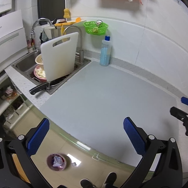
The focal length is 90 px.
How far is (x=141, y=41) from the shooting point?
0.419 m

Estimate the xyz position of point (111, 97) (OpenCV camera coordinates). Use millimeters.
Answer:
(81, 17, 416)

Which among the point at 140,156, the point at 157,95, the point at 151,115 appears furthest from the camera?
the point at 157,95

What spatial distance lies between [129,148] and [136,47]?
0.547m

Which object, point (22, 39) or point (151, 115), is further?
point (22, 39)

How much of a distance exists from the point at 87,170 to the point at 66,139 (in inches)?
18.73

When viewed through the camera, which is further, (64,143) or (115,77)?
(64,143)

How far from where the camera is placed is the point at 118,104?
39.0 centimetres

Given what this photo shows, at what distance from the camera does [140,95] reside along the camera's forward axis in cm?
44.5

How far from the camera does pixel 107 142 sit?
0.278 metres

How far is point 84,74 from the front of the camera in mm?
520

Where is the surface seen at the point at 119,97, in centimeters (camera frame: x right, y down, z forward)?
(12.5, 1.9, 41.9)

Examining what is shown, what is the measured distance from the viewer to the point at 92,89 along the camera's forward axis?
0.440m

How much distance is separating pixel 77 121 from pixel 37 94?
0.849 ft

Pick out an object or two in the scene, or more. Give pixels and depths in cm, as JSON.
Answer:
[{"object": "white cutting board", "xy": [59, 55], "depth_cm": 38.9}, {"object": "small bin", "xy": [56, 162], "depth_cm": 70.8}]

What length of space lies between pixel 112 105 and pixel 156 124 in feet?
0.795

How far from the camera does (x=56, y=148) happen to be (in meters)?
0.880

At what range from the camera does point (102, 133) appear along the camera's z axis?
30.0 centimetres
